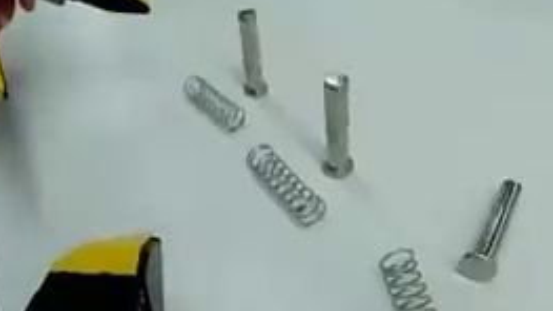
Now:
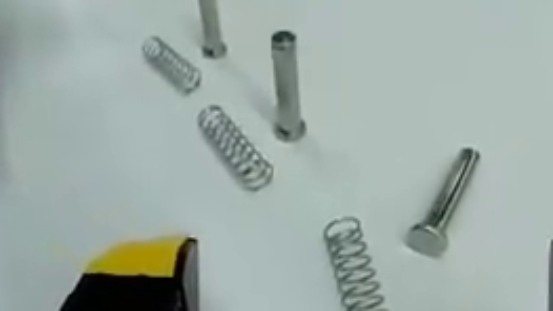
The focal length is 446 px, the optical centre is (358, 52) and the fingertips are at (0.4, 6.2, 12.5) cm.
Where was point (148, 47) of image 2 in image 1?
[189, 86]
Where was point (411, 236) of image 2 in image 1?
[462, 264]
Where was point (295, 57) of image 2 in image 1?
[346, 98]
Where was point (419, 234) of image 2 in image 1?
[470, 261]
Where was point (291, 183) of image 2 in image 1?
[342, 218]
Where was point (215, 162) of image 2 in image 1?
[266, 199]
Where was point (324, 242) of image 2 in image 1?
[380, 273]
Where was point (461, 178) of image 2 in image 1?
[505, 208]
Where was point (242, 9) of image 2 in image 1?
[278, 49]
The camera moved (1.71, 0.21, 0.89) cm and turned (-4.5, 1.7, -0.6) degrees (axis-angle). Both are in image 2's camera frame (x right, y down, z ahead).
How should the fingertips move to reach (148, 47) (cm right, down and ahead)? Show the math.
In image 1: (189, 86)
Lens distortion: too large to triangulate
Estimated depth ≈ 28.7 cm
Right of the camera ≈ -14.6 cm
Down from the camera ≈ -0.4 cm
Offset = (right, down, depth) - fingertips = (-14.6, -0.4, 28.7) - (0.4, 6.2, 12.5) = (-15.0, -6.6, 16.2) cm
Between the fingers? no
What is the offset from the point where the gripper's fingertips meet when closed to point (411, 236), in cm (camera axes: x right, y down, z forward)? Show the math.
In image 1: (462, 264)
Lens distortion: too large to triangulate
Estimated depth ≈ 17.6 cm
Right of the camera ≈ 2.2 cm
Down from the camera ≈ 7.8 cm
Offset = (right, down, depth) - fingertips = (2.2, 7.8, 17.6) - (0.4, 6.2, 12.5) = (1.8, 1.6, 5.1) cm
Between the fingers? no
